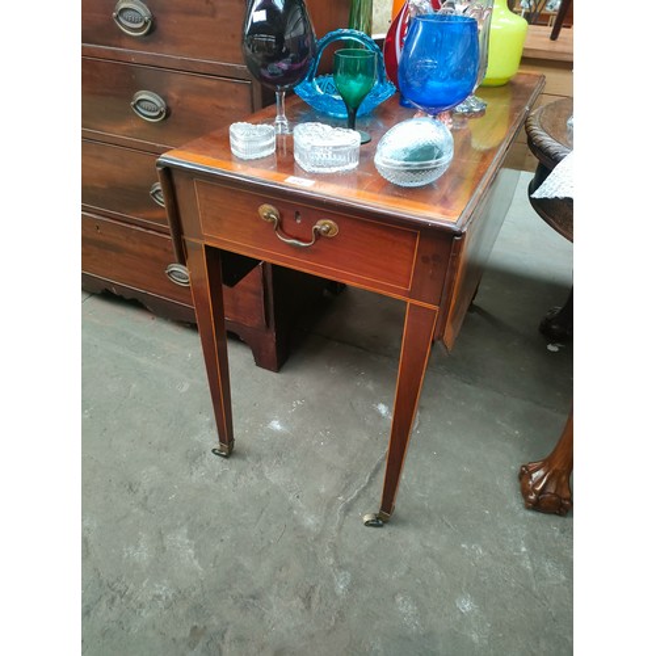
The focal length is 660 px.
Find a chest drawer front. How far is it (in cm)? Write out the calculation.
Pixel: (297, 223)
Edge pixels: (200, 207), (412, 265)
Apparent size = √((412 − 200)² + (265 − 207)²) = 220 px
Actual size ≈ 37.2 cm
Distance = focal length × actual size ÷ apparent size = 660 × 37.2 ÷ 220 = 111.6 cm
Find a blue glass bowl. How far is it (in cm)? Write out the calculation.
Pixel: (326, 83)
Edge pixels: (299, 97), (383, 63)
Apparent size = √((383 − 299)² + (97 − 63)²) = 91 px
Actual size ≈ 18.3 cm
Distance = focal length × actual size ÷ apparent size = 660 × 18.3 ÷ 91 = 132.7 cm
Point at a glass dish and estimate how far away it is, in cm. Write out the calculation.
Pixel: (415, 152)
Edge pixels: (377, 169), (450, 135)
Apparent size = √((450 − 377)² + (169 − 135)²) = 81 px
Actual size ≈ 12.8 cm
Distance = focal length × actual size ÷ apparent size = 660 × 12.8 ÷ 81 = 104.3 cm
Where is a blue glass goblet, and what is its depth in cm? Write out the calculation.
Pixel: (438, 62)
Edge pixels: (425, 112), (451, 15)
Apparent size = √((451 − 425)² + (112 − 15)²) = 100 px
Actual size ≈ 17.8 cm
Distance = focal length × actual size ÷ apparent size = 660 × 17.8 ÷ 100 = 117.5 cm
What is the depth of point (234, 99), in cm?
141.8
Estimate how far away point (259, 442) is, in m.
1.662
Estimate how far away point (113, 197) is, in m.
1.791
